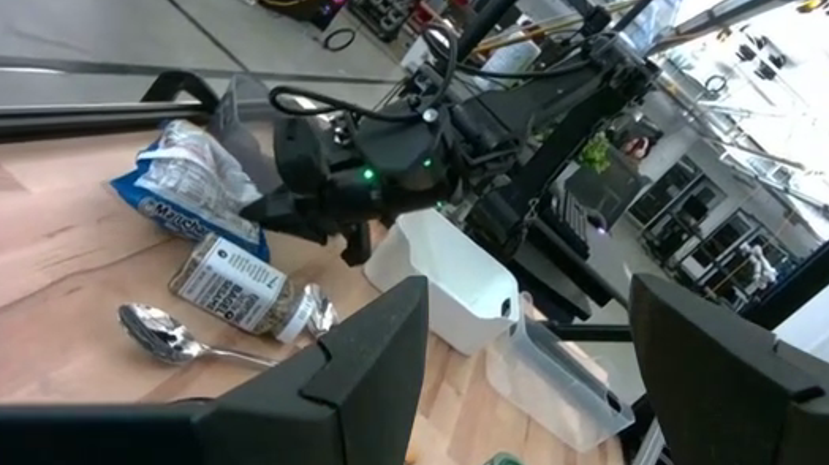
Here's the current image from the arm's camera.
[request] How far away along the pointing direction is the barcode label at (233, 285) from the gripper fingertips?
A) 26 centimeters
B) 53 centimeters
C) 219 centimeters
D) 108 centimeters
[reply] A
[request] Sideways move to line up with the packet at (187, 187), please.
A) left: 27 centimeters
B) right: 27 centimeters
[reply] A
[request] I'm aiming for the barcode label at (233, 285): left or right from here?
A) left
B) right
[reply] A
[request] What distance along the pointing axis separates the jaws from the packet at (187, 187)?
A) 32 centimeters
B) 65 centimeters
C) 16 centimeters
D) 8 centimeters
[reply] A
